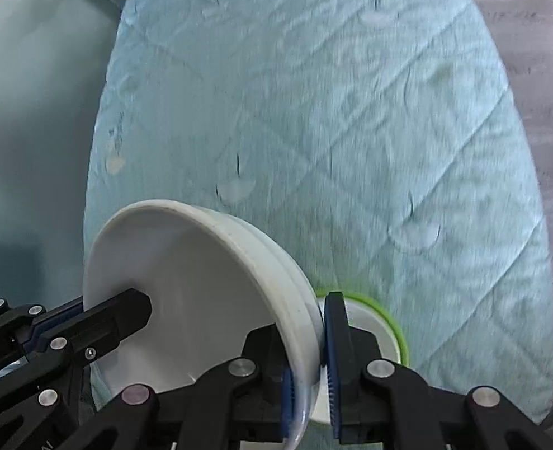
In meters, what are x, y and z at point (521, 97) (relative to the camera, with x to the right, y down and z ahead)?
(0.632, -0.328, 0.679)

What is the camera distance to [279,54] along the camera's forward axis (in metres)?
0.391

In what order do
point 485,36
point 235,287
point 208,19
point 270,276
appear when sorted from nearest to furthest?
point 270,276, point 235,287, point 485,36, point 208,19

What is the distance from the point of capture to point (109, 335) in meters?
0.120

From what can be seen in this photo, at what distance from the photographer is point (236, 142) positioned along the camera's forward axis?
15.49 inches

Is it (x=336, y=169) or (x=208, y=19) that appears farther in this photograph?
(x=208, y=19)

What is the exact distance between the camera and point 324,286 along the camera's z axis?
328 mm

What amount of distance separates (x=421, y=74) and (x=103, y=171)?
18.07 inches

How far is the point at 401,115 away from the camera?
0.325m

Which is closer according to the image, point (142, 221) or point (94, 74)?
point (142, 221)

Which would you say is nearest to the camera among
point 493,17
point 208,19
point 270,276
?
point 270,276

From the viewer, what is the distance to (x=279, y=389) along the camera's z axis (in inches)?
2.99

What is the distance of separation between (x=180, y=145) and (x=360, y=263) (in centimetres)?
26.9

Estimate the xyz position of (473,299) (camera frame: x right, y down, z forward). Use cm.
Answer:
(18.0, 7.1, 27.4)

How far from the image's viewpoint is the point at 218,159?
1.307ft

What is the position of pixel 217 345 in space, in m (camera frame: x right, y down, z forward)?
(-0.028, 0.055, 0.149)

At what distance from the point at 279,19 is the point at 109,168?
32.6 cm

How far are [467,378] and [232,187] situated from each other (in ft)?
1.043

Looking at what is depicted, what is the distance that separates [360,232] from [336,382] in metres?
0.258

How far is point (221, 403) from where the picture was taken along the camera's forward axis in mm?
69

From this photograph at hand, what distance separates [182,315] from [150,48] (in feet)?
1.642

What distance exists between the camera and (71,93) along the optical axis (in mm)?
815
